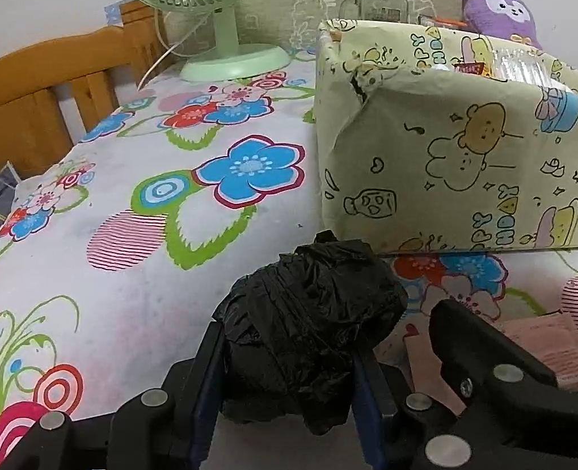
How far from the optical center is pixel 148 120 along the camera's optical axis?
0.357 metres

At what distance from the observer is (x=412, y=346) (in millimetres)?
135

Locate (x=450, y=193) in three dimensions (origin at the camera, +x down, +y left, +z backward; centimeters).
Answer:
(-1.9, -7.2, -14.4)

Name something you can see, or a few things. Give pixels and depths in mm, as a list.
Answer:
- flower-patterned desk (143,278): 179 mm
- pale green cartoon-print box (467,154): 130 mm
- crumpled black plastic bag (311,330): 97 mm

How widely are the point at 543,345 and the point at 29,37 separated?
92.8 cm

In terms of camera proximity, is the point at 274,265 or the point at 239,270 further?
the point at 239,270

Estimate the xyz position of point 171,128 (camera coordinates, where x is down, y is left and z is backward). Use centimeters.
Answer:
(-10.9, 11.9, -33.0)

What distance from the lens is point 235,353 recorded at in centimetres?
10.2

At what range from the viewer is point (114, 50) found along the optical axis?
540mm

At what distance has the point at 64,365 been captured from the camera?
0.137 m

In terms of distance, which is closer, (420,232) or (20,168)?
(420,232)

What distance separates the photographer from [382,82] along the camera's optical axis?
0.362 ft

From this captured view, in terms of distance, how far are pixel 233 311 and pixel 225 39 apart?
1.585 feet

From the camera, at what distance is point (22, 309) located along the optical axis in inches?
6.41

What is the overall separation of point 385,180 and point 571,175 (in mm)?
101

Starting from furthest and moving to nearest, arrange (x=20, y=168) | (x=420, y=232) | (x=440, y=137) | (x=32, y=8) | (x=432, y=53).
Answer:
(x=20, y=168) → (x=32, y=8) → (x=432, y=53) → (x=420, y=232) → (x=440, y=137)

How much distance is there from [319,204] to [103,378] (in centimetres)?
15.8

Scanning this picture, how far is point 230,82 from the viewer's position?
1.421ft
